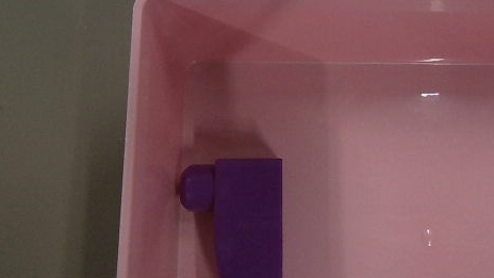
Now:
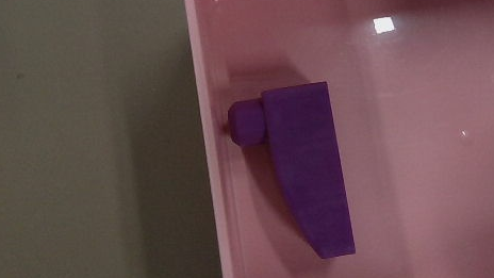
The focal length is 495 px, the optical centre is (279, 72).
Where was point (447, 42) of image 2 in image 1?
[424, 133]
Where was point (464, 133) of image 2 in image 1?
[428, 231]
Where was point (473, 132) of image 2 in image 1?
[437, 231]
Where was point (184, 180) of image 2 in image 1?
hidden
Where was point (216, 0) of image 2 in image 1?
[196, 60]
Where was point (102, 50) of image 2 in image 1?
[80, 94]
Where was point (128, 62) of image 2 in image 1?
[101, 109]
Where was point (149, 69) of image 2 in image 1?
[120, 119]
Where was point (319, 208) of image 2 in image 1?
out of view
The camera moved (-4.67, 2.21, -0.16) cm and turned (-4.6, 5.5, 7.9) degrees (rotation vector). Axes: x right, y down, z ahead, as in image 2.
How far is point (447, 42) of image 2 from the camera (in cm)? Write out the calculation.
Same point in image 1: (424, 133)
Lens distortion: small
With the camera's turn undone = (424, 133) rotated by (4.6, -5.5, -7.9) degrees = (377, 75)
Parallax in x = 377 - 447 = -70 px
Pixels from centre = 377 - 279 = 98 px
Depth = (focal length * move right - pixels from centre * move ahead) / parallax = (495 * (-4.67) - 98 * (-0.16)) / (-70) = (-2311.65 - (-15.68)) / (-70) = -2295.97 / (-70) = 32.8 cm
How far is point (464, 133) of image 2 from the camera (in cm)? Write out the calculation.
Same point in image 1: (428, 231)
Lens distortion: small
With the camera's turn undone = (428, 231) rotated by (4.6, -5.5, -7.9) degrees = (392, 167)
Parallax in x = 392 - 464 = -72 px
Pixels from centre = 392 - 279 = 113 px
Depth = (focal length * move right - pixels from centre * move ahead) / parallax = (495 * (-4.67) - 113 * (-0.16)) / (-72) = (-2311.65 - (-18.08)) / (-72) = -2293.57 / (-72) = 31.9 cm
